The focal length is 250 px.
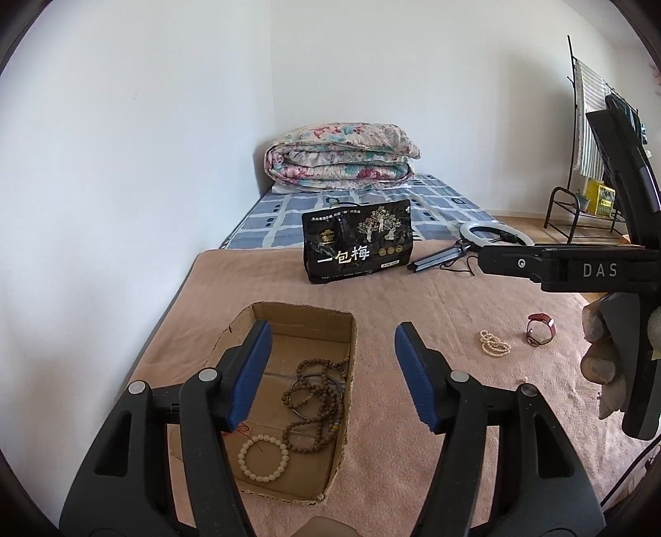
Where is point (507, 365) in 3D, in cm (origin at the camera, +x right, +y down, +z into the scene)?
(27.2, 16.2, 29.9)

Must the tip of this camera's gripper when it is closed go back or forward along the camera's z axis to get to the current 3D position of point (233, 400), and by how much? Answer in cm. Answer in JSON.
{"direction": "back", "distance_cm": 6.3}

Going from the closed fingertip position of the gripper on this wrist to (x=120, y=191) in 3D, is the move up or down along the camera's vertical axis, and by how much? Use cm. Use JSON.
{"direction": "up", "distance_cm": 15.5}

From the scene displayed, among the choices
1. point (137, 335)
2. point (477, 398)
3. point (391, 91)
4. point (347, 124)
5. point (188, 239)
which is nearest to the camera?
point (477, 398)

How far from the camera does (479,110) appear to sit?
133.7cm

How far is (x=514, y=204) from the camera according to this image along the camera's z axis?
1.69m

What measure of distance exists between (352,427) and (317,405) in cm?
5.2

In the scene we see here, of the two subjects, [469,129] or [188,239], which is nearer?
[188,239]

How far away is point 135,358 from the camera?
1.092 ft

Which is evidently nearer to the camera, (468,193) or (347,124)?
(347,124)

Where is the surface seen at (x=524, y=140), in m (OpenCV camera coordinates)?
(1.508, -0.941, 1.400)

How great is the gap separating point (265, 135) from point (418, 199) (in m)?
0.87

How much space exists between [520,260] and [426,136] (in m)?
1.67

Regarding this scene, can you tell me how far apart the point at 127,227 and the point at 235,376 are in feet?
1.45

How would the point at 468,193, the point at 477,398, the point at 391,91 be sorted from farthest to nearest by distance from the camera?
the point at 468,193 > the point at 391,91 > the point at 477,398

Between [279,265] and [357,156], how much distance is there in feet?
2.51

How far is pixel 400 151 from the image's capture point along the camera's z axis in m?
1.08

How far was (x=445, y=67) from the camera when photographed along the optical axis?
1.20 metres

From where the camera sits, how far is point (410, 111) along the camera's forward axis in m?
1.39

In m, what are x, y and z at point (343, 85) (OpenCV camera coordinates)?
(0.078, -1.087, 1.312)

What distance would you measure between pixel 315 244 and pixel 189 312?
28.4 cm

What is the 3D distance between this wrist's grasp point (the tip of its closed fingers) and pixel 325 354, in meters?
0.25

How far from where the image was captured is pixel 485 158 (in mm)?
1516

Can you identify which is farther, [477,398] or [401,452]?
[401,452]

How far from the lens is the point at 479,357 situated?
325mm

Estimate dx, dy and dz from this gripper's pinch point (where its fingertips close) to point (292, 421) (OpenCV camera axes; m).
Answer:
(-0.046, 0.159, 0.131)

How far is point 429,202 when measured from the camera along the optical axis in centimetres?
100.9
